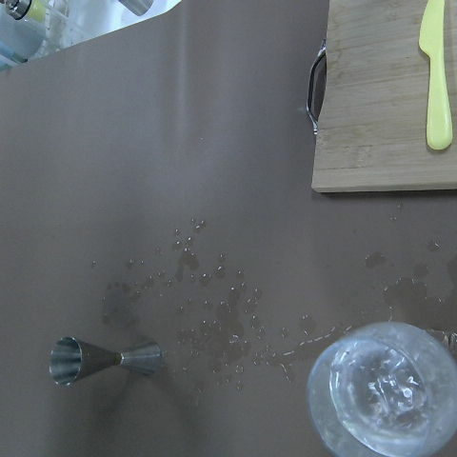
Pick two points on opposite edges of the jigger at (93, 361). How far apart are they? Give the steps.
Real size ≈ 12.4 cm
Opposite edges: (50, 361), (162, 361)
Apparent size = 162 - 50 = 112 px
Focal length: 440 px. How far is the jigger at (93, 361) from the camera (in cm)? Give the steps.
Distance = focal length × real size / apparent size = 440 × 12.4 / 112 = 48.7 cm
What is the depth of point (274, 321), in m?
0.464
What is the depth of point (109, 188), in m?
0.635
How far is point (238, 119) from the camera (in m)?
0.543
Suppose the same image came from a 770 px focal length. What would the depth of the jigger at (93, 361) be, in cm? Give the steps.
Distance = focal length × real size / apparent size = 770 × 12.4 / 112 = 85.2 cm
